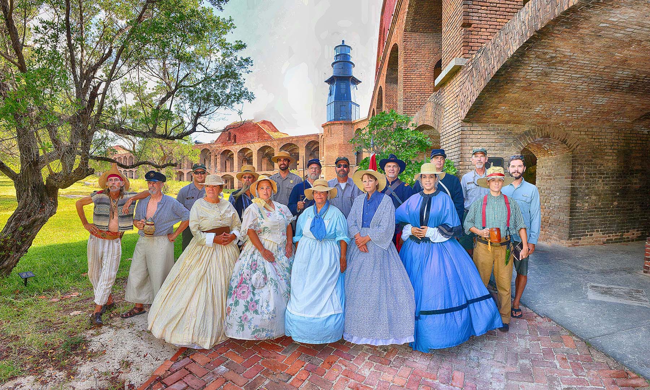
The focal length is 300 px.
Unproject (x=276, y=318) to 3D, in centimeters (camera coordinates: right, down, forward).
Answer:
(-50, 127, 306)

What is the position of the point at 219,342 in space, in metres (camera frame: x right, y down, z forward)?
(-1.11, 1.56, 3.12)

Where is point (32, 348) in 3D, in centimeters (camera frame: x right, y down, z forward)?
(-305, 161, 309)

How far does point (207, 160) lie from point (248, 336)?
39.3 metres

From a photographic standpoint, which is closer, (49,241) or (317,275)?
(317,275)

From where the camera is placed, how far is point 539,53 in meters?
4.41

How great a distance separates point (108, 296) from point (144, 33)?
4.15 meters

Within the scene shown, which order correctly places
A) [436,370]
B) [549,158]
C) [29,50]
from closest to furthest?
1. [436,370]
2. [29,50]
3. [549,158]

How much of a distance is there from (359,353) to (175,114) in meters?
6.20

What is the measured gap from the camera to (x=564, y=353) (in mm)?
2844

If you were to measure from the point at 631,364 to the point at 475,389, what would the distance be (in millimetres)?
1489

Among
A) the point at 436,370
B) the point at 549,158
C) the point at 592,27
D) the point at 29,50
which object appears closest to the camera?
the point at 436,370

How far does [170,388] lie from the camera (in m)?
2.48

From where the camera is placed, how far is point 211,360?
2.83 m

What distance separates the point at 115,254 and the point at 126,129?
3.48m

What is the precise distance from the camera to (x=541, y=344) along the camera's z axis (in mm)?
3014

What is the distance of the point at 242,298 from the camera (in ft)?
10.0

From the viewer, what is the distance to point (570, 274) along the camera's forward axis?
496cm

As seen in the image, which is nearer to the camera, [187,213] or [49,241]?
[187,213]

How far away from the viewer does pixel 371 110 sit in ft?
63.6

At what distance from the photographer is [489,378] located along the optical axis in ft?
8.38

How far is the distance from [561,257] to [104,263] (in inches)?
311

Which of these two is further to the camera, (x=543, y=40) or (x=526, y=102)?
(x=526, y=102)
